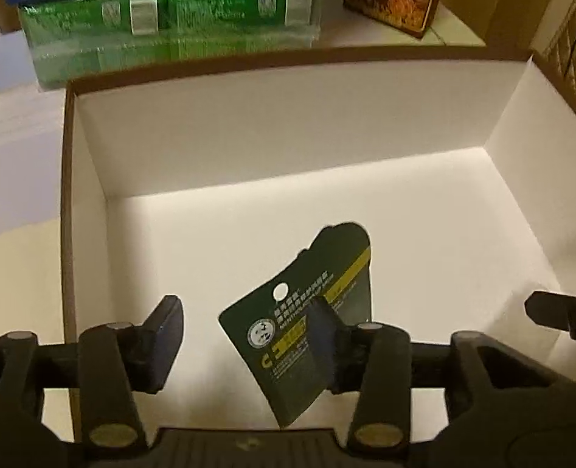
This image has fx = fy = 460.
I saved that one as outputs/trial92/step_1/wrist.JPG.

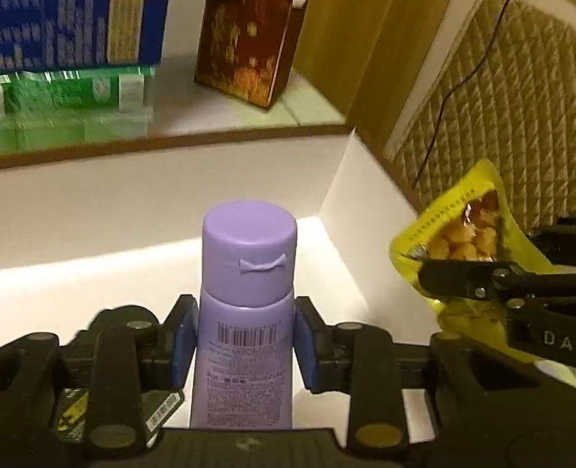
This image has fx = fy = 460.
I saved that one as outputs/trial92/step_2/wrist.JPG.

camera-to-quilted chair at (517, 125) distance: 763 mm
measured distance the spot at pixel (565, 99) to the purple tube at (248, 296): 793 mm
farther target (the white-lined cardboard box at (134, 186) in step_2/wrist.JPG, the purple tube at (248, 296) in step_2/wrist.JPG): the white-lined cardboard box
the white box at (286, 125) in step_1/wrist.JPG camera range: 301 mm
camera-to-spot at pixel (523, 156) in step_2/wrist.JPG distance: 770 mm
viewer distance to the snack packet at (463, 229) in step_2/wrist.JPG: 221 mm
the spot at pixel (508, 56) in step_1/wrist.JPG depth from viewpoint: 301 mm
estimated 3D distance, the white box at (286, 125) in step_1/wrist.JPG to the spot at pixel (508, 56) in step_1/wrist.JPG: 184 mm
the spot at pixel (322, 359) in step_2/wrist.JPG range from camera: 105 mm
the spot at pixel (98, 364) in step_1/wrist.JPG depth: 81 mm
